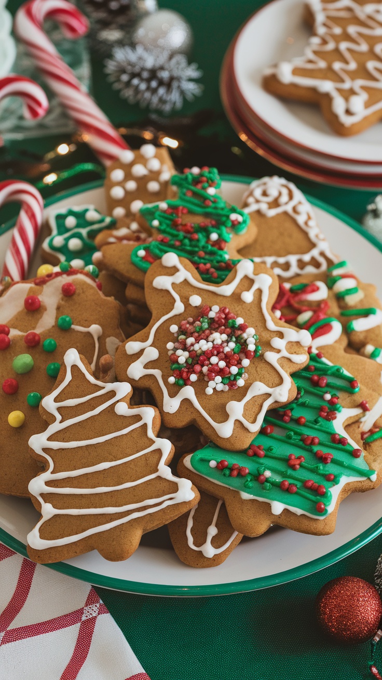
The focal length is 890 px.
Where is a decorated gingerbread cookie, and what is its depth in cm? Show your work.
Position in the image: (99, 469)
Edge pixels: (73, 349), (107, 559)
Apparent size = sqrt((107 - 73)^2 + (559 - 349)^2) = 213 px
Real size: about 9.4 cm
Depth = focal length * real size / apparent size = 890 * 9.4 / 213 = 39.3 cm
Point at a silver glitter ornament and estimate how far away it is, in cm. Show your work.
Position in the image: (164, 32)
Edge pixels: (135, 27), (192, 37)
Apparent size = sqrt((192 - 135)^2 + (37 - 27)^2) = 58 px
Real size: about 3.8 cm
Depth = focal length * real size / apparent size = 890 * 3.8 / 58 = 58.3 cm
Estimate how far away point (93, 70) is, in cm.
63.4
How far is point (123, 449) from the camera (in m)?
0.399
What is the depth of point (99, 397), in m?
0.408
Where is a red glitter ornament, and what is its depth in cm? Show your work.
Position in the image: (349, 609)
Edge pixels: (329, 581), (368, 639)
Apparent size = sqrt((368 - 329)^2 + (639 - 581)^2) = 70 px
Real size: about 3.2 cm
Depth = focal length * real size / apparent size = 890 * 3.2 / 70 = 40.7 cm
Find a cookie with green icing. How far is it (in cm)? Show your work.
Position in the image: (74, 235)
Edge pixels: (46, 261), (98, 211)
Apparent size = sqrt((98 - 46)^2 + (261 - 211)^2) = 72 px
Real size: about 4.1 cm
Depth = focal length * real size / apparent size = 890 * 4.1 / 72 = 50.7 cm
